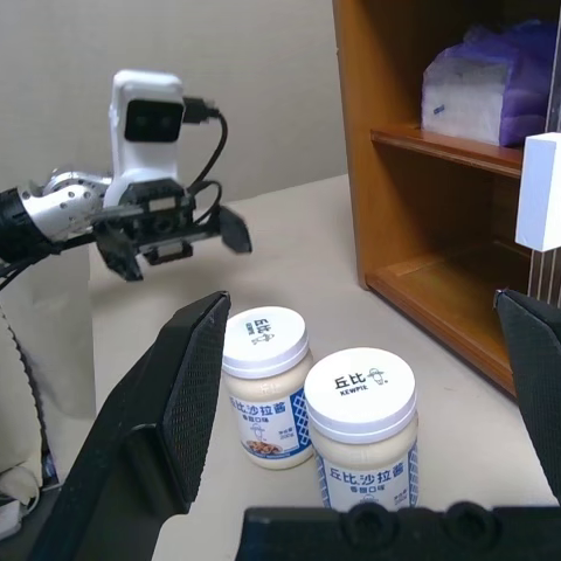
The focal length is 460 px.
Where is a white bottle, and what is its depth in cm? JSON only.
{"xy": [361, 400], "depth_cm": 21.9}
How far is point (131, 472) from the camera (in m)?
0.066
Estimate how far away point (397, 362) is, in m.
0.238
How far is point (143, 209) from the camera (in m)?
0.322
